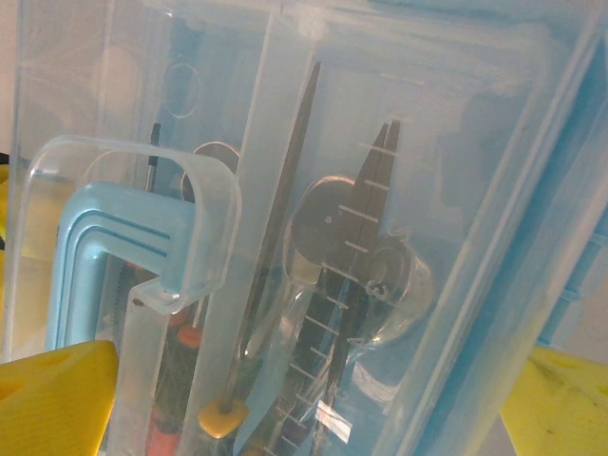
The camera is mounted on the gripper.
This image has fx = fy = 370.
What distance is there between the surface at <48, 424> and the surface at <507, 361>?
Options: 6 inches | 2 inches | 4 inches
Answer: 4 inches
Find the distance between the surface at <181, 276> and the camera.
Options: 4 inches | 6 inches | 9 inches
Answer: 4 inches
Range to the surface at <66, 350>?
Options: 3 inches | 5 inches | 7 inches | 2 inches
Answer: 3 inches
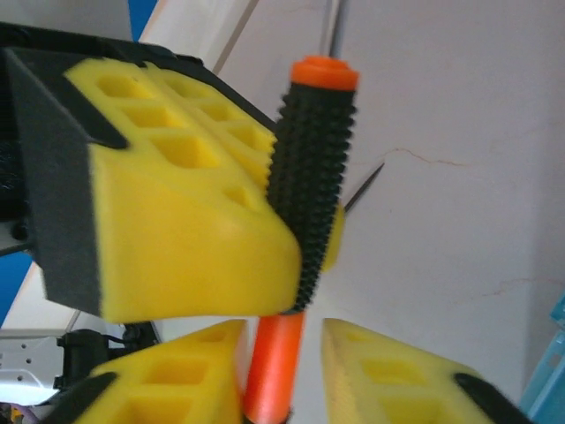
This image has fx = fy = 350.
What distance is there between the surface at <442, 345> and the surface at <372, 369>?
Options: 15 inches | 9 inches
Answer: 9 inches
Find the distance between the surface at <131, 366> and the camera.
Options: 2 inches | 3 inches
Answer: 3 inches
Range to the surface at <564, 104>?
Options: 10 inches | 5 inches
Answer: 10 inches
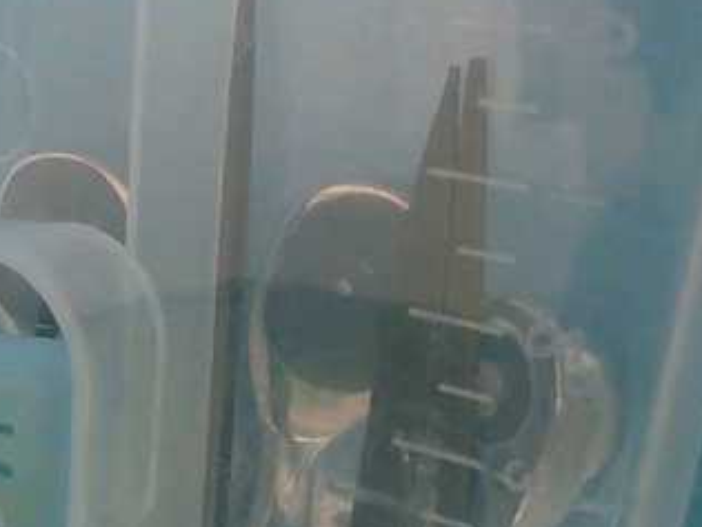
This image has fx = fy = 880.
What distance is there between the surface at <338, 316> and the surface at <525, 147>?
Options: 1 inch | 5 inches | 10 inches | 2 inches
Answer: 1 inch
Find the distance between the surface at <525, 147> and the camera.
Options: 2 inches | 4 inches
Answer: 4 inches
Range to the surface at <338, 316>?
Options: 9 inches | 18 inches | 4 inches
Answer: 4 inches
